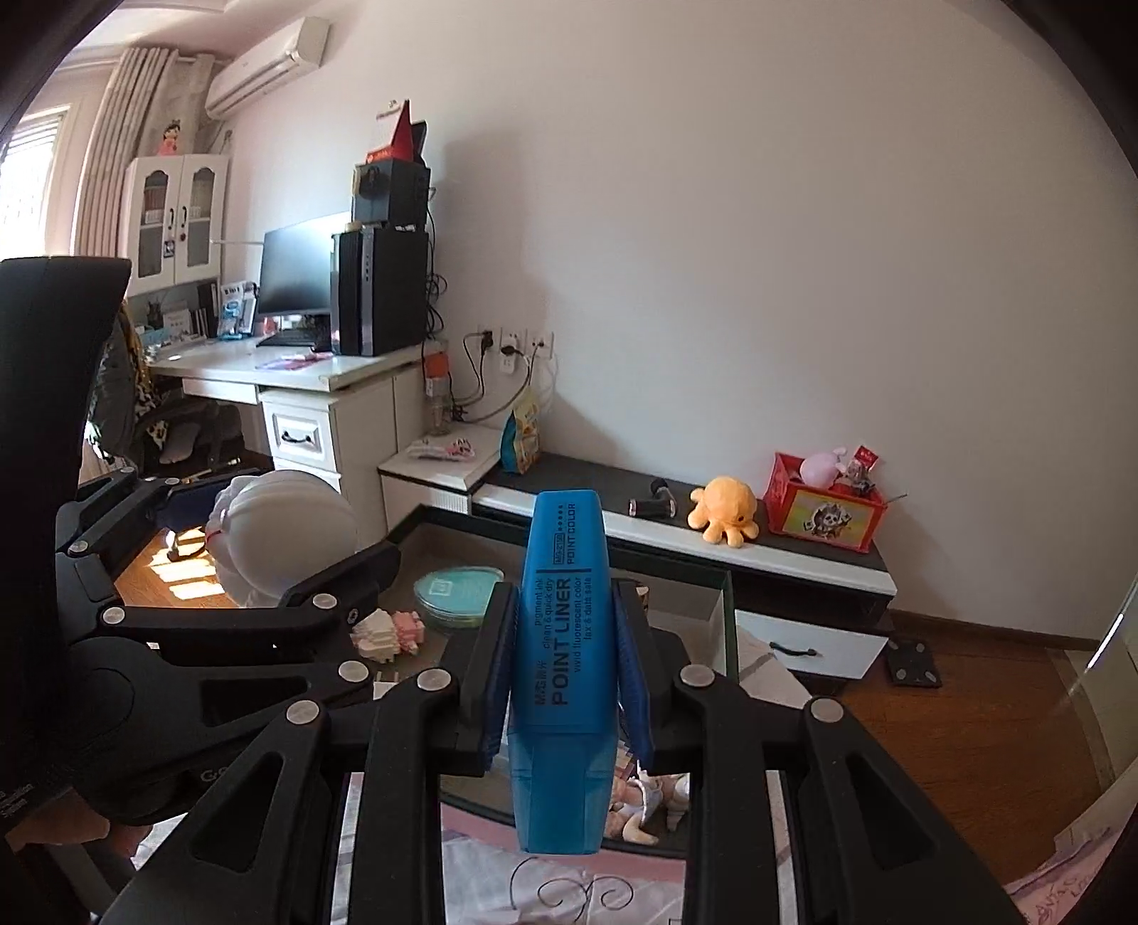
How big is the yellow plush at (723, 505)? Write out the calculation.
Actual size ≈ 15.0 cm
Edges: (723, 477), (723, 536)
Size in pixels = 536 - 477 = 59 px
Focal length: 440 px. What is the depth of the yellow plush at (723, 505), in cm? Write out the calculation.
Distance from the camera = focal length · actual size / size in pixels = 440 · 15.0 / 59 = 111.9 cm
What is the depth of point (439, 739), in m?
0.065
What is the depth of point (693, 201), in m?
1.005
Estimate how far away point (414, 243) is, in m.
1.111
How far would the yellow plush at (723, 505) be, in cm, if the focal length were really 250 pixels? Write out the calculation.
Distance from the camera = focal length · actual size / size in pixels = 250 · 15.0 / 59 = 63.6 cm
